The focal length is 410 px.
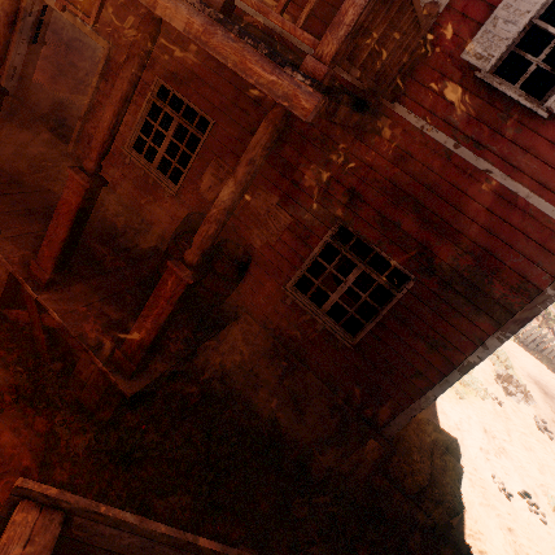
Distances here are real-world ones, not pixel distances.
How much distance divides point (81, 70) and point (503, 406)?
16382mm

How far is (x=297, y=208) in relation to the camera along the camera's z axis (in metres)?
6.52

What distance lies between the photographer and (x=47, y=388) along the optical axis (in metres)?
5.28

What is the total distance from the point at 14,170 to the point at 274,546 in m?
6.92

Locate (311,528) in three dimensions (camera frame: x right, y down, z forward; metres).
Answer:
(0.43, 3.42, 6.04)

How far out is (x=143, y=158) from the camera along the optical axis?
7426mm

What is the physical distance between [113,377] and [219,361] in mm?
2899

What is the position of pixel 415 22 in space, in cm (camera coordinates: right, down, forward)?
(130, -243, 391)

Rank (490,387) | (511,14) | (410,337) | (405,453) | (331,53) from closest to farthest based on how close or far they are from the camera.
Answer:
(331,53) → (511,14) → (410,337) → (405,453) → (490,387)

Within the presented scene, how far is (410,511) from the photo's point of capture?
282 inches

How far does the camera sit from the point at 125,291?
598 centimetres

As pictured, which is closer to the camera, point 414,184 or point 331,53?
point 331,53

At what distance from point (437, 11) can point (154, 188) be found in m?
5.21

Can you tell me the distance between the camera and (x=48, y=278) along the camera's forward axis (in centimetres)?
506

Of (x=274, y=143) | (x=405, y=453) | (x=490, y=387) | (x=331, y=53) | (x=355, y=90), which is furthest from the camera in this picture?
(x=490, y=387)

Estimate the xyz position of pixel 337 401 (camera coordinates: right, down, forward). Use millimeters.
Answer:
(943, 1986, 7046)

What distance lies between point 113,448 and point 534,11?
7.13 m

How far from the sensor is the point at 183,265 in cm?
427

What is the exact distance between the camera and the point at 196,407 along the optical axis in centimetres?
588

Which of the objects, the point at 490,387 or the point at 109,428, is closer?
the point at 109,428

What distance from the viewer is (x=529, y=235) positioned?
5471mm

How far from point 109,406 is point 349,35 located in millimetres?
4794

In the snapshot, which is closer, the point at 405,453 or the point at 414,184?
the point at 414,184
